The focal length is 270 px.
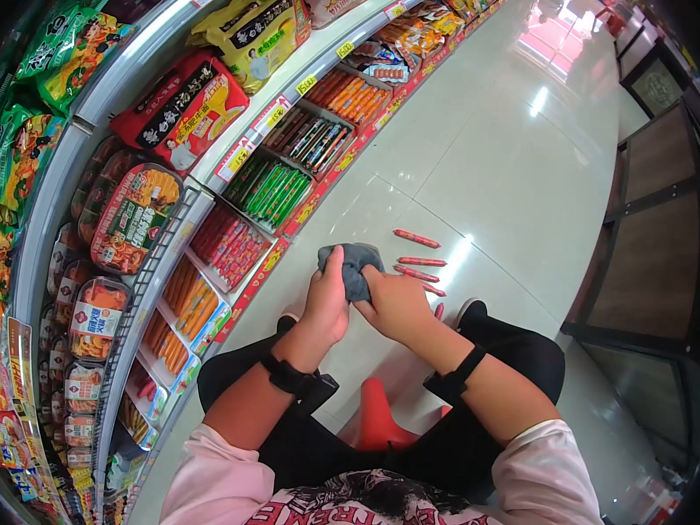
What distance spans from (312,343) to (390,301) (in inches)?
4.81

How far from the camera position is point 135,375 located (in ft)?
2.566

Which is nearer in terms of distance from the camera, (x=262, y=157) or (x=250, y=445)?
(x=250, y=445)

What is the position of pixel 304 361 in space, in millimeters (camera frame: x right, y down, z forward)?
(-62, 134, 343)

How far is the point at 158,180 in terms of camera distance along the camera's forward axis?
0.366 m

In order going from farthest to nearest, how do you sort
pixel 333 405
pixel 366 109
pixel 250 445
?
pixel 333 405
pixel 366 109
pixel 250 445

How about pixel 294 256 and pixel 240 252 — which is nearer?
pixel 240 252

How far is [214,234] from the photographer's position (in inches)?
30.02

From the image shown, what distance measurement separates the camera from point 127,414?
0.684 metres

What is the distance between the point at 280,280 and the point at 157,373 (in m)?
0.575

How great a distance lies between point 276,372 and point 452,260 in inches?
32.17

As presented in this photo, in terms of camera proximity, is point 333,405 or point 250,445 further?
point 333,405

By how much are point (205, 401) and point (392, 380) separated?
643mm

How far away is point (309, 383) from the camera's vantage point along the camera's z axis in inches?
13.28

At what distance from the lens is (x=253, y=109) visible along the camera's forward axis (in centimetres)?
43.1

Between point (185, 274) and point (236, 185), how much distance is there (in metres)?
0.330

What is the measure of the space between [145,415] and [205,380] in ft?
2.301

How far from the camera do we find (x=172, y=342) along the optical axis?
766mm

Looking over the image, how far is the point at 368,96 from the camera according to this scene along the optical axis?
0.750 meters

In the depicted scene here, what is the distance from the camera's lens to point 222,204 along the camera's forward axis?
0.769 m

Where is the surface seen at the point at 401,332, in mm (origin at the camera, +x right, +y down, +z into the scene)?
(72, 97, 365)

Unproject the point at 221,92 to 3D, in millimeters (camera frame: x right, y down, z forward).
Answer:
(-219, -299, 358)

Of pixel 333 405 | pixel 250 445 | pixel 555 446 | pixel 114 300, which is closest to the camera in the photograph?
pixel 555 446
